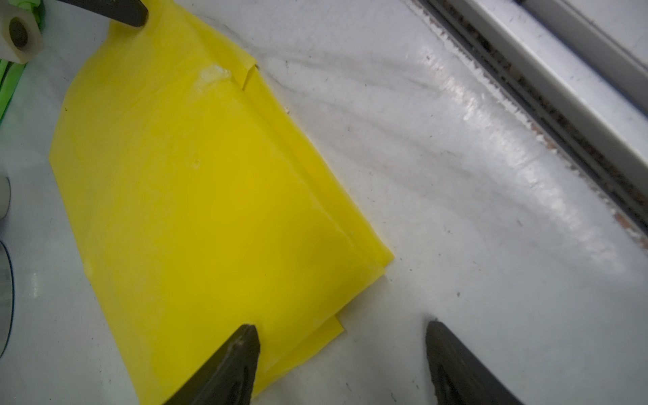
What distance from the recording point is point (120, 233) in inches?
5.74

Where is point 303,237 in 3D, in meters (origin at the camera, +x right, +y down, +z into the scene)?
(-0.012, 0.015, 0.102)

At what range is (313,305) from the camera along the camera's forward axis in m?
0.101

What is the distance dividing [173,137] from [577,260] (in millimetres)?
195

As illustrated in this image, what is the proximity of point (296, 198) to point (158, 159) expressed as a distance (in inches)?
3.82

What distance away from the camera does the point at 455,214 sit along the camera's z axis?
92mm

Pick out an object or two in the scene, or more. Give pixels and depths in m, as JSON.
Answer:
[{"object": "yellow fabric", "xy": [196, 210], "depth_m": 0.123}]

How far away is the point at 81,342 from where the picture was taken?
7.55 inches

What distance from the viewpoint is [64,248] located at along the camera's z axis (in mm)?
211

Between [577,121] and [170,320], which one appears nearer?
[577,121]

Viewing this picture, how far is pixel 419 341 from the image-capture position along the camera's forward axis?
95 mm

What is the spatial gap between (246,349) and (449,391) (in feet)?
0.229

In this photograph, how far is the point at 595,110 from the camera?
7.9 cm

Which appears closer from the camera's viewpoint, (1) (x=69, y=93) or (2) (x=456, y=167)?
(2) (x=456, y=167)

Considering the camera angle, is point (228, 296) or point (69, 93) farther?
point (69, 93)

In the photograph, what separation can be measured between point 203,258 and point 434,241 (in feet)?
0.372

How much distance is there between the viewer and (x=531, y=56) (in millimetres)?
86

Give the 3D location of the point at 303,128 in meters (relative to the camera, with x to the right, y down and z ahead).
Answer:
(-0.014, -0.036, 0.119)
